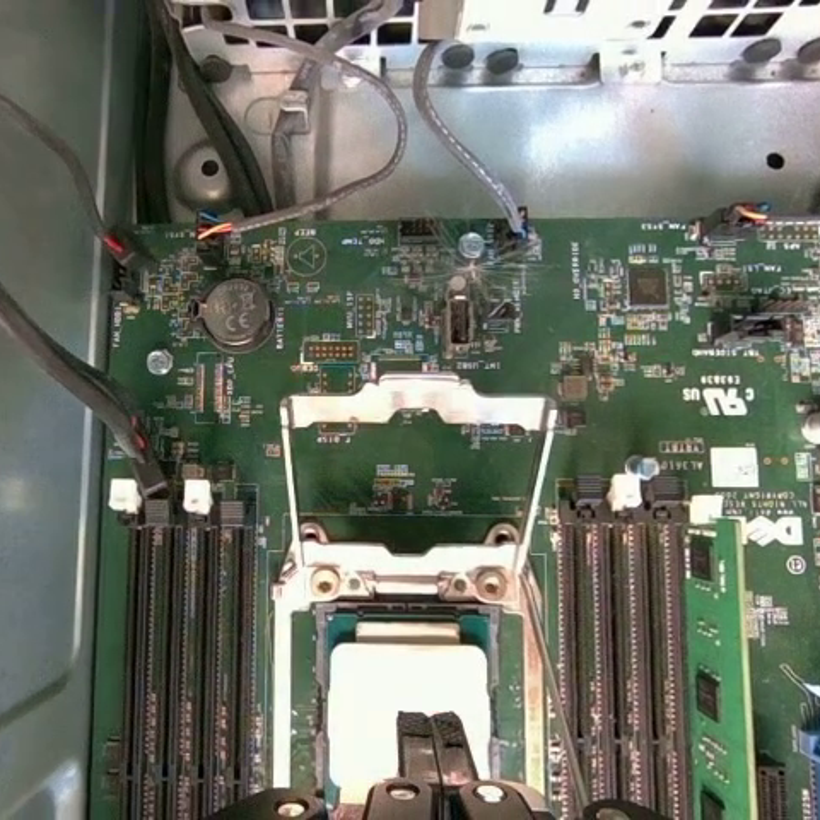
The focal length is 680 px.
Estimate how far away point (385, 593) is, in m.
0.190
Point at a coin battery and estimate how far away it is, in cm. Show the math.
Pixel: (240, 311)
Opposite edges: (212, 288), (264, 340)
Apparent span = √((264 − 212)² + (340 − 288)²) = 74 px
Actual span ≈ 2.2 cm
Distance from the camera = focal length × actual span / apparent span = 680 × 2.2 / 74 = 20.2 cm
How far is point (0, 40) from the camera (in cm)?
15.2
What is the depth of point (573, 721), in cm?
18.7
